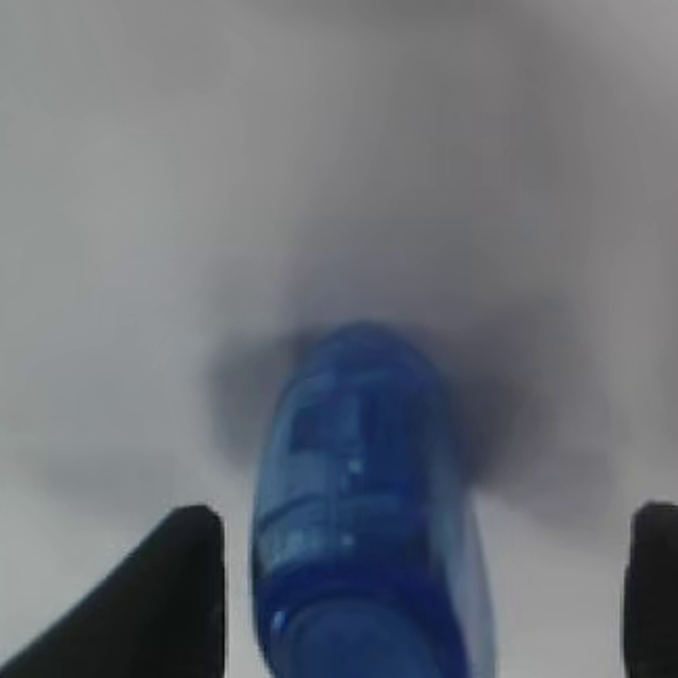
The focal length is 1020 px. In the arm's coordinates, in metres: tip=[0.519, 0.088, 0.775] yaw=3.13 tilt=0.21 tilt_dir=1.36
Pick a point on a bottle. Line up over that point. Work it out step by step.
Bottle: pixel (371, 585)
Where the gripper would land: (429, 516)
Offset right in the image ≈ -0.004 m
Offset up in the image ≈ 0.026 m (measured parallel to the ground, though from here the point appears below the landing spot)
Image right, in the arm's axes = (cos(yaw), sin(yaw)) = (cos(3.13), sin(3.13)) = (-1.000, 0.012)
Image up, in the arm's axes = (-sin(yaw), cos(yaw)) = (-0.012, -1.000)
Move = offset right × image right + offset up × image up = -0.004 × (-1.000, 0.012) + 0.026 × (-0.012, -1.000) = (0.004, -0.026) m
Goal = tip + move = (0.519, 0.088) + (0.004, -0.026) = (0.523, 0.062) m
Length of the move = √(0.004² + (-0.026)²) = 0.026 m
Already lined up (within 0.02 m)? 0.026 ≥ 0.02, so no
